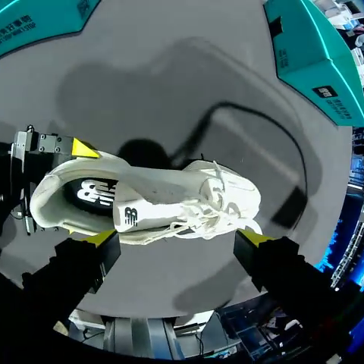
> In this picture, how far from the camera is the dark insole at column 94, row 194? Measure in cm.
17.5 cm
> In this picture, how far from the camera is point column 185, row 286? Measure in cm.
29.5 cm
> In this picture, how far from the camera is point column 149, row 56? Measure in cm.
18.8 cm
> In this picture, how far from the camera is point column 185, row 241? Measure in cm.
26.8 cm
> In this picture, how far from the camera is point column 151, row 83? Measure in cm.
20.1 cm
